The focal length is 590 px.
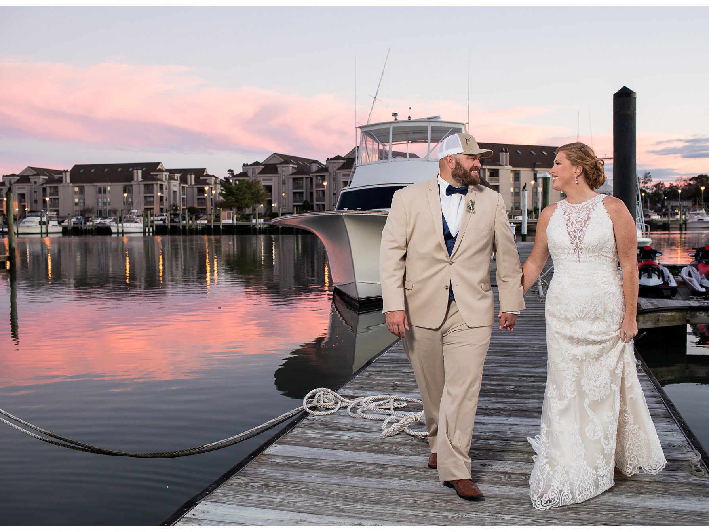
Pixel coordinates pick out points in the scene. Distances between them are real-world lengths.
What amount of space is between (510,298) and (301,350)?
26.3 ft

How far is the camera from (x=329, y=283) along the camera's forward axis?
21626 mm

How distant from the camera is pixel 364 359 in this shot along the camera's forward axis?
10523mm

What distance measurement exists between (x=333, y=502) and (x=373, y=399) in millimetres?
1926

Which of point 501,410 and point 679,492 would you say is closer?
point 679,492

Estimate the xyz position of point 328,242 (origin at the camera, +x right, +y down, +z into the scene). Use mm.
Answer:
(-695, -646, 16103)

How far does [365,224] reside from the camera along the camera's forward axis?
46.1 feet

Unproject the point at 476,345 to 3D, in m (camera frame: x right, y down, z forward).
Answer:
(0.66, 0.43, 3.18)

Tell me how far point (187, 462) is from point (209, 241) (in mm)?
54395

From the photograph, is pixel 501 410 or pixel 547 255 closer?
pixel 547 255

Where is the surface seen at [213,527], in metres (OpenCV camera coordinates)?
(-0.67, 1.25, 2.85)

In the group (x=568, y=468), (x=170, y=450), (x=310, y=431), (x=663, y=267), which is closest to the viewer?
(x=568, y=468)

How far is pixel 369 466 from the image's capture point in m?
3.57

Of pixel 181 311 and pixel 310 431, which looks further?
pixel 181 311

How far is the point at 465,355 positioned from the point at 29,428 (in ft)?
19.8

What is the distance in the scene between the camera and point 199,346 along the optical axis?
1109 centimetres

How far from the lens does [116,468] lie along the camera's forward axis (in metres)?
5.64

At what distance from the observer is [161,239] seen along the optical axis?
64.4m

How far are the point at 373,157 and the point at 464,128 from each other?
268cm

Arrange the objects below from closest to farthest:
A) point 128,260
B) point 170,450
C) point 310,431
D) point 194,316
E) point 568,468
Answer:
point 568,468 < point 310,431 < point 170,450 < point 194,316 < point 128,260

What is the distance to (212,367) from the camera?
375 inches

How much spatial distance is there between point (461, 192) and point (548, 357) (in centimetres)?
103

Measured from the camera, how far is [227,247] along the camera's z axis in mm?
46634
